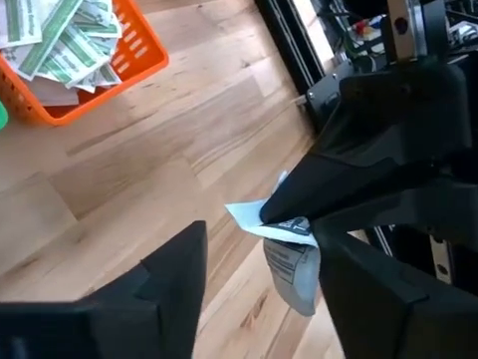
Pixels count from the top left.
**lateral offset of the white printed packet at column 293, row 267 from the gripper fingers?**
Right: 1.0 centimetres.

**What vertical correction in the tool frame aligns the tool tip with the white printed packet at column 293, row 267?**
Down: 0.9 centimetres.

